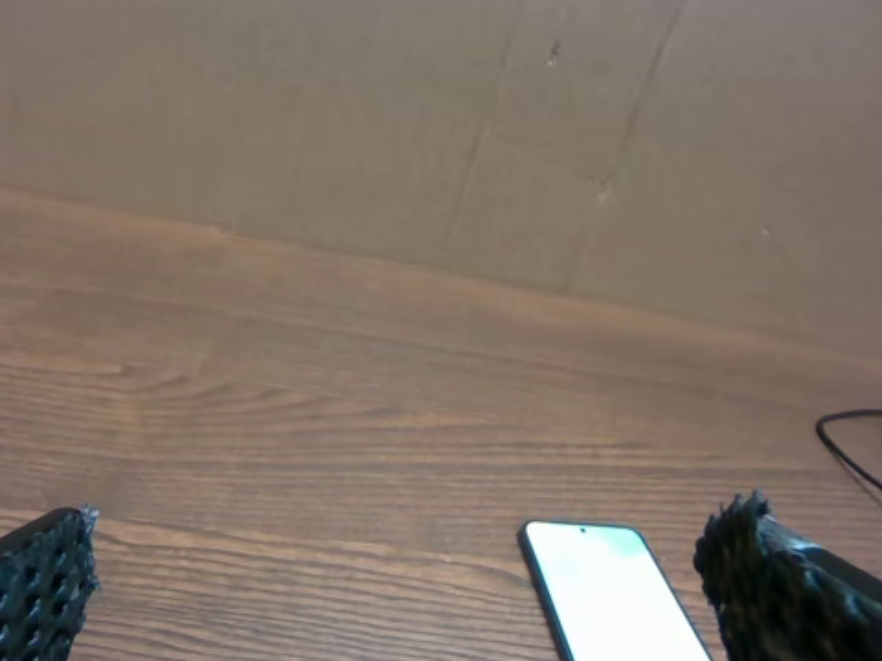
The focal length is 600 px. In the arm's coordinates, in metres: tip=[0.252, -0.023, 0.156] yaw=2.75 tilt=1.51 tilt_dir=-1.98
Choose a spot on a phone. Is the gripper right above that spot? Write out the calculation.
Phone: at (610, 604)
Spot straight below the gripper: below the image
Gap right in the image ~ 0.161 m
Gap up in the image ~ 0.127 m
Image right, in the arm's axes = (cos(yaw), sin(yaw)) = (cos(2.75), sin(2.75)) = (-0.924, 0.382)
Image up, in the arm's axes = (-sin(yaw), cos(yaw)) = (-0.382, -0.924)
Move = gap right * image right + gap up * image up = 0.161 * (-0.924, 0.382) + 0.127 * (-0.382, -0.924) = (-0.197, -0.056) m
Goal = tip + move = (0.252, -0.023) + (-0.197, -0.056) = (0.055, -0.079) m
Distance to move = sqrt((-0.197)**2 + (-0.056)**2) = 0.205 m
Lined up (within 0.02 m)? 0.205 >= 0.02, so no
